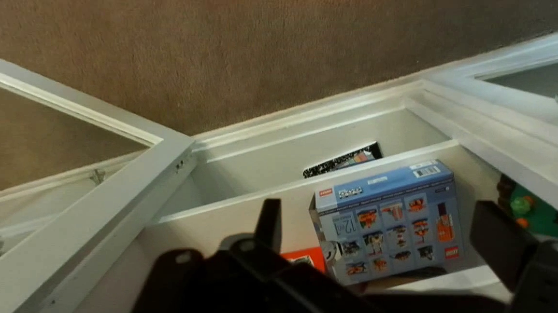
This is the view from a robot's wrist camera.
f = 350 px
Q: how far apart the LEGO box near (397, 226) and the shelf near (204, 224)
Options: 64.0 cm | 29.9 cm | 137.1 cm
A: 29.9 cm
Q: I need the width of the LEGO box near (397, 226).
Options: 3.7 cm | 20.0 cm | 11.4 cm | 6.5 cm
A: 20.0 cm
